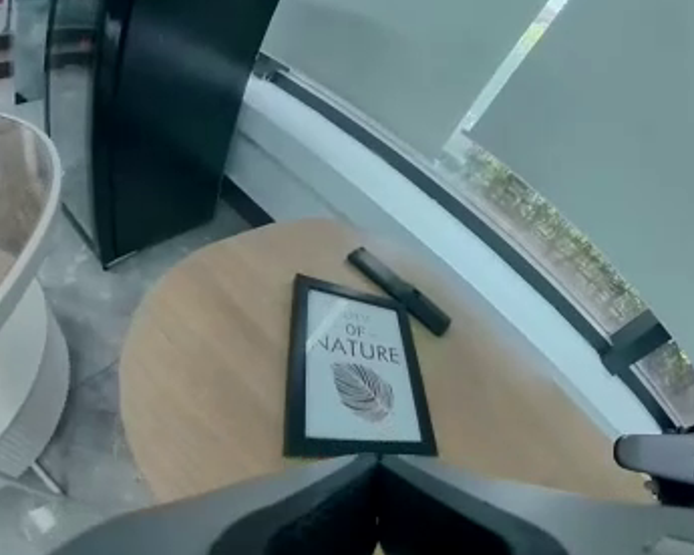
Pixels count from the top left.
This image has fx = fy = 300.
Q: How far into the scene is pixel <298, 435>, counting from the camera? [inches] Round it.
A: 10 inches.
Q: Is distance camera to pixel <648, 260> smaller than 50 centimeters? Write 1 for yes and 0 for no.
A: 0
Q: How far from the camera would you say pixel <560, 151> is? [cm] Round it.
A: 68 centimeters.
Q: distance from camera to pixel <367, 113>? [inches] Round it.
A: 38 inches.
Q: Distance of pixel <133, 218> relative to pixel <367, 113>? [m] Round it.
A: 0.80 meters.
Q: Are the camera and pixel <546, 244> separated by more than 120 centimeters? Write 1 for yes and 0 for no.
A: 0
